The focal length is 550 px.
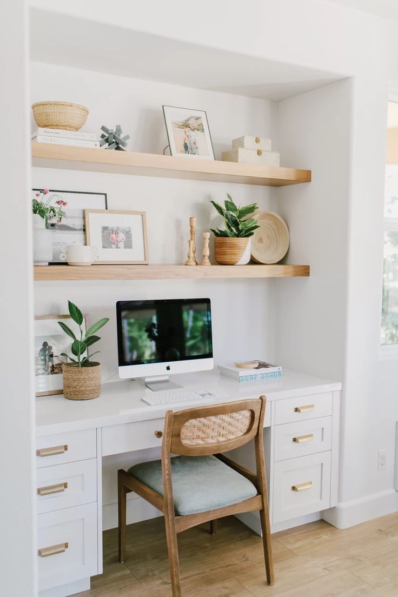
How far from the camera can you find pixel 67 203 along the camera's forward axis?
254 cm

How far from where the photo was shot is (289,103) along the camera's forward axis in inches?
120

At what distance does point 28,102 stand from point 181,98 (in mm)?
1248

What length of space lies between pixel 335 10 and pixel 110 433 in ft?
7.23

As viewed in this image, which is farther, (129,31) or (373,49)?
(373,49)

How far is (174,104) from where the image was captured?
281cm

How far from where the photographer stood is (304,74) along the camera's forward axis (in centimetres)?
263

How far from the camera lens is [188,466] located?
2377 mm

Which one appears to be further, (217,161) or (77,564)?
(217,161)

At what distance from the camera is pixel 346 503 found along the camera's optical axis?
284cm

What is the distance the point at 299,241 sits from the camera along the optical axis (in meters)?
3.02

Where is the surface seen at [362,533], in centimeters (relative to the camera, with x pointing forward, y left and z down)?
(277, -82, 118)

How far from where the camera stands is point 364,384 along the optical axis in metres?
2.86

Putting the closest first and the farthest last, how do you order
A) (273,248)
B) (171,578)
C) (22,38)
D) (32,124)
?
(22,38), (171,578), (32,124), (273,248)

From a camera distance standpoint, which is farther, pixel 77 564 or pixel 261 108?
pixel 261 108

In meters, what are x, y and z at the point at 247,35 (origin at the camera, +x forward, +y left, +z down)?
(2.38, -0.21, -1.14)

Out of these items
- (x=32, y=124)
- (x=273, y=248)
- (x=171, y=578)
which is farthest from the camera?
(x=273, y=248)

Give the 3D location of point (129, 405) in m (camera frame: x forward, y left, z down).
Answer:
(2.31, 0.29, 0.45)

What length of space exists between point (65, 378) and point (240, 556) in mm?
1150

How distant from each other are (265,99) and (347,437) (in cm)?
189

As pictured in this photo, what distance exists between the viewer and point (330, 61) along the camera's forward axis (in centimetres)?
262

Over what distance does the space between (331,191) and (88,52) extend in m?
1.34

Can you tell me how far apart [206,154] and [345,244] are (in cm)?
82
